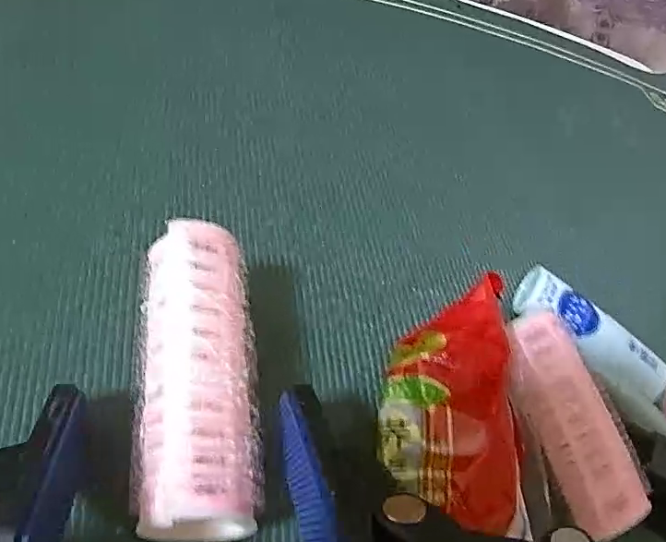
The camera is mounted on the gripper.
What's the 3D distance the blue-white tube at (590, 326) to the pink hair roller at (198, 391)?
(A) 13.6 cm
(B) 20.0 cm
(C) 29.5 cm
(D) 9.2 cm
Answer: A
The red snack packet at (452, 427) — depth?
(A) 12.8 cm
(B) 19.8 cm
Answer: A
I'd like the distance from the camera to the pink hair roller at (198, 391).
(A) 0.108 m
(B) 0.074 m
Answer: A
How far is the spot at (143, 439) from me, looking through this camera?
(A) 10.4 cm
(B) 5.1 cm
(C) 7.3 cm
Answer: A
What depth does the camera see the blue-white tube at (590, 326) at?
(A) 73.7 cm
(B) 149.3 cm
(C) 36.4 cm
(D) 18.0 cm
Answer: D
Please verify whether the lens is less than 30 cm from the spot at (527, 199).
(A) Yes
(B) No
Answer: A
